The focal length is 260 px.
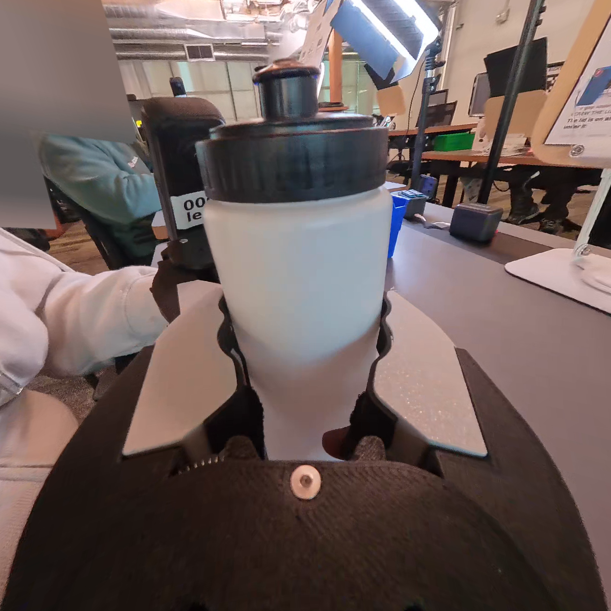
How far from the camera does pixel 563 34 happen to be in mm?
3157

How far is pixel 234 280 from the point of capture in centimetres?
9.0

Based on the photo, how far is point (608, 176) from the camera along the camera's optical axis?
1.074 feet

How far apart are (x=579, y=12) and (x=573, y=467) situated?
17.888 feet

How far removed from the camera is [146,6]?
421.8cm

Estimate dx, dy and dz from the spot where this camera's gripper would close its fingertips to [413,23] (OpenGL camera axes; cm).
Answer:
(26.7, 68.7, -48.7)

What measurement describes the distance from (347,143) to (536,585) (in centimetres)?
9.3

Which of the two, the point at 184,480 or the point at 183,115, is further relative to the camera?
the point at 183,115

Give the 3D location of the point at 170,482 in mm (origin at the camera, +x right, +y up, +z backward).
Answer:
(-26, -34, -50)

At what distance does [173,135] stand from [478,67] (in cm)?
611.2

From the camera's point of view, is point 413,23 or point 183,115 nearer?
point 183,115

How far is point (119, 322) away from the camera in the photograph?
0.843 ft

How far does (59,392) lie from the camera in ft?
1.20

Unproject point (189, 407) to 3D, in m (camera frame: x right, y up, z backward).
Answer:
(-0.031, -0.027, -0.068)

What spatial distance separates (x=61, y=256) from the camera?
107.80 inches

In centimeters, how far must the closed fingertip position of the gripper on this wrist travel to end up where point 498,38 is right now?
604.8

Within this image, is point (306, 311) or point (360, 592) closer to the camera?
point (360, 592)

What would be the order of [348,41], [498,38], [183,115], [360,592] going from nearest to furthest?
[360,592] → [183,115] → [348,41] → [498,38]

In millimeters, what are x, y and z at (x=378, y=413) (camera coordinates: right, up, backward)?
(20, -29, -69)

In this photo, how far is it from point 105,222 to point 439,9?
6.35 m

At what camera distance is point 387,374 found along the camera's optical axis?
7.8 cm

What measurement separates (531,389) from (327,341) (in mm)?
242

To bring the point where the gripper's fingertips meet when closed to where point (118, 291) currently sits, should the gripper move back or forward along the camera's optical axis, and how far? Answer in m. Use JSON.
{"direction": "forward", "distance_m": 0.112}

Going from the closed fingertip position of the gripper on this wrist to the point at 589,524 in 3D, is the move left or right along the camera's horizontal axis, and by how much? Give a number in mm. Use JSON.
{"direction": "right", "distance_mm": 170}

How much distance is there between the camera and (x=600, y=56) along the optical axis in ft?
1.00

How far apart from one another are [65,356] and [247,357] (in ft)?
0.94

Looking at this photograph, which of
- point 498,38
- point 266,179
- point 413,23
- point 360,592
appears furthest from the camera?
point 498,38
